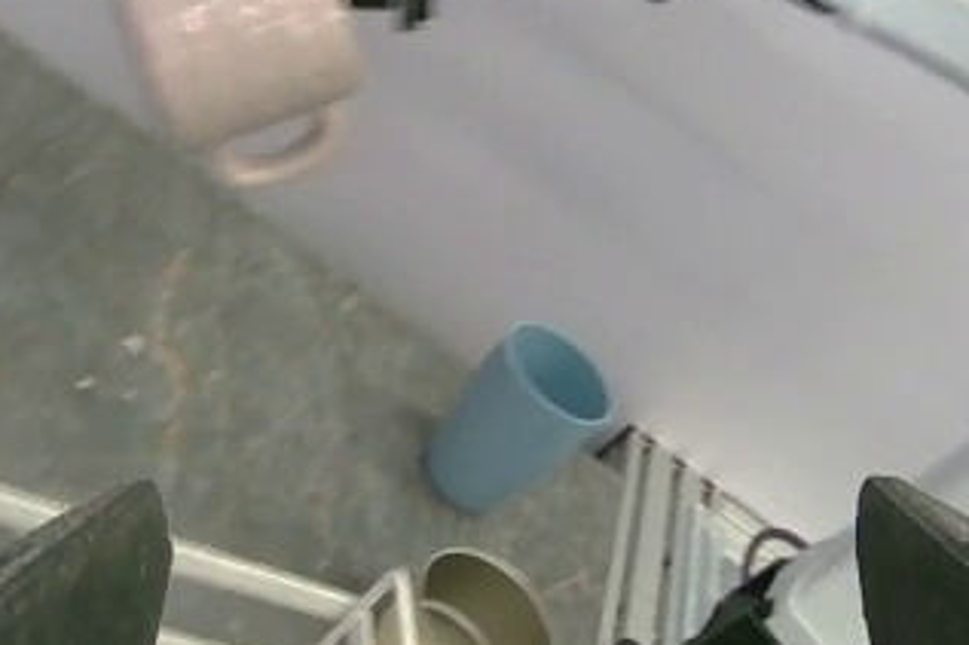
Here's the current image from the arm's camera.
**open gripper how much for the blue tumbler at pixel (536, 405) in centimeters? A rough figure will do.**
7

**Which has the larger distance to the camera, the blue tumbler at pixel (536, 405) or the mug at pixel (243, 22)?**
blue tumbler

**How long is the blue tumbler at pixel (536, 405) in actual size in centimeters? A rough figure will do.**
12

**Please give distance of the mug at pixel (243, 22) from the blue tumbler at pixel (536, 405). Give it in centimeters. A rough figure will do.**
28

